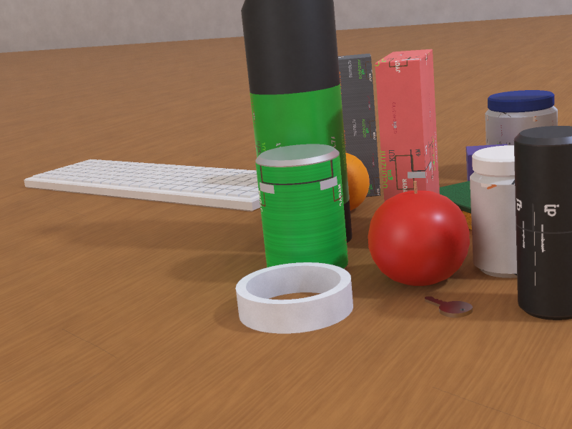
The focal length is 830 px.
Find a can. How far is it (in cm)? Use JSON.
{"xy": [302, 205], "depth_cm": 70.3}
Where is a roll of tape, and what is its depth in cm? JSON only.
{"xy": [294, 309], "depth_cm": 61.9}
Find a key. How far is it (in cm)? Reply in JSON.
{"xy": [451, 307], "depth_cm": 63.3}
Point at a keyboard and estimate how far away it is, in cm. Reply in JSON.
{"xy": [156, 183], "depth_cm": 109.4}
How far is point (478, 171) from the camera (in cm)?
67.9
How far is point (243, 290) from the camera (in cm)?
65.3
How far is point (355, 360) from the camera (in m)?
0.57
